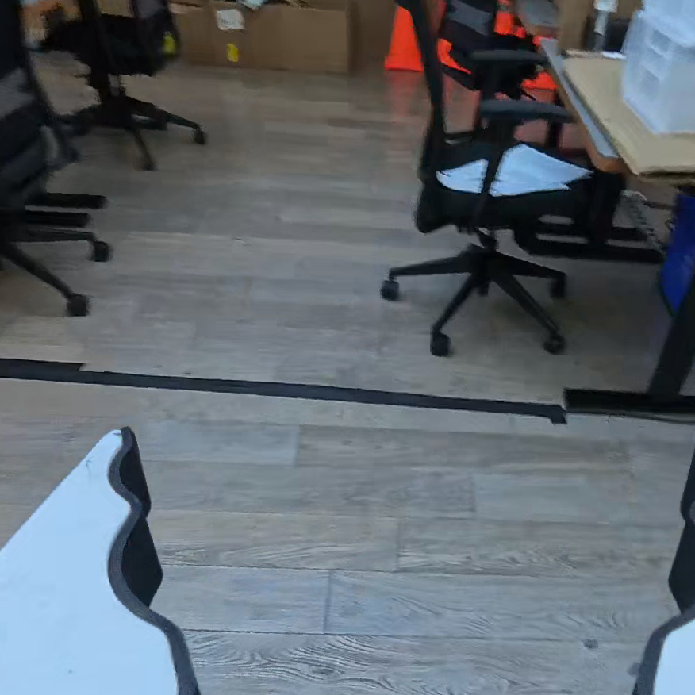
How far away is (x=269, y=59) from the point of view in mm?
5064

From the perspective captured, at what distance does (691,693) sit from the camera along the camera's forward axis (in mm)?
61

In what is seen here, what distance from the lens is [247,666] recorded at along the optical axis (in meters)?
1.181

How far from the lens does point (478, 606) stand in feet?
4.195

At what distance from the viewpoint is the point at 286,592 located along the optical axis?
133.1 cm

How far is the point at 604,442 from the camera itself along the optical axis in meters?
1.732

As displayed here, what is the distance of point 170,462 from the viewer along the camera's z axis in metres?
1.682

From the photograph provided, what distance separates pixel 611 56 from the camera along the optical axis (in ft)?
6.768

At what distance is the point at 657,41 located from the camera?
1493mm
